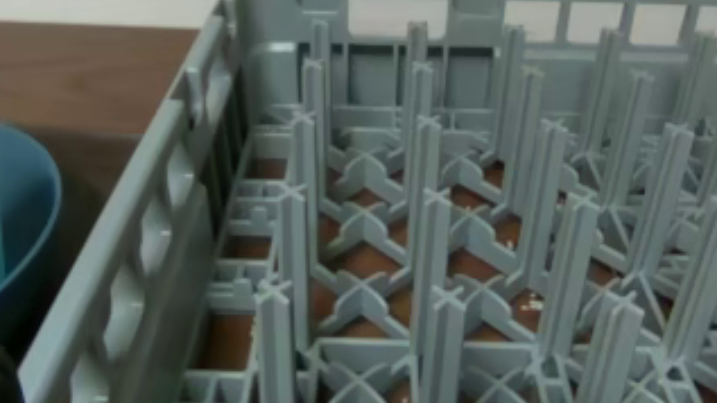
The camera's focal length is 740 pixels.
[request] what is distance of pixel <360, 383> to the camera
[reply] 28.2 centimetres.
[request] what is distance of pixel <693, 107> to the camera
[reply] 40.5 centimetres.
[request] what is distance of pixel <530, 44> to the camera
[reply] 42.7 centimetres.
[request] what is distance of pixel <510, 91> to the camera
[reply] 42.2 centimetres.
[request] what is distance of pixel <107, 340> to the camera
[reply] 23.2 centimetres.
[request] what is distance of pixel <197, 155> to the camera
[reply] 32.2 centimetres.
